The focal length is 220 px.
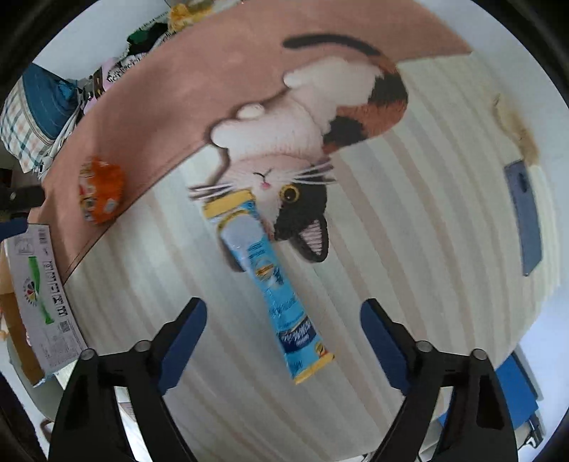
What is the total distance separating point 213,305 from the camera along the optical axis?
0.200 meters

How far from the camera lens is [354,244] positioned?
186 mm

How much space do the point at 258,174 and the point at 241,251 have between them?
0.237ft

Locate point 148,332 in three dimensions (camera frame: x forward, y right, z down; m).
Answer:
(0.209, -0.160, 0.109)

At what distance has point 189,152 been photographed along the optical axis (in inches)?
7.74

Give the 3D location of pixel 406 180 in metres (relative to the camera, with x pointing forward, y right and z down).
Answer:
(0.179, 0.118, -0.058)

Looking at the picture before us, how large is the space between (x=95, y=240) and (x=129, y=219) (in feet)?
0.263

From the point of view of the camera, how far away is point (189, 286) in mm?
201

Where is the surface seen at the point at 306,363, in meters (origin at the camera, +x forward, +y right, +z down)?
(0.168, 0.020, 0.105)

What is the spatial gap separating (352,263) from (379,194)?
0.067 meters

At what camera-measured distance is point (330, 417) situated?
0.637 ft

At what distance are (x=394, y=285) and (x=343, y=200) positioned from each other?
93 mm

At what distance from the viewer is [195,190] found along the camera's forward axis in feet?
0.647

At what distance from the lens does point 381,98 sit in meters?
0.177

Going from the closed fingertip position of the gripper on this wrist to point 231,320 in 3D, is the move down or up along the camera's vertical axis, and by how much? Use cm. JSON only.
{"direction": "down", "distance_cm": 4.0}

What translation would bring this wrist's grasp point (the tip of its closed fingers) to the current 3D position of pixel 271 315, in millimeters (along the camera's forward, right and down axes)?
(40, -10, 23)

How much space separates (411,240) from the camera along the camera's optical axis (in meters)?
0.180

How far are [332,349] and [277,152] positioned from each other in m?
0.193

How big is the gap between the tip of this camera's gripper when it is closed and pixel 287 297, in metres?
0.043

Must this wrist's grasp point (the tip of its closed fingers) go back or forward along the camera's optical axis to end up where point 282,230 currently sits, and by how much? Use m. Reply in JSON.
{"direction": "forward", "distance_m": 0.062}

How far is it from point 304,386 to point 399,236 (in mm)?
179

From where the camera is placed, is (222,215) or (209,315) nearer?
(222,215)

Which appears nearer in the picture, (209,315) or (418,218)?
(418,218)

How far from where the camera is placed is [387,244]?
183mm

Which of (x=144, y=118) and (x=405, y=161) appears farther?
(x=144, y=118)
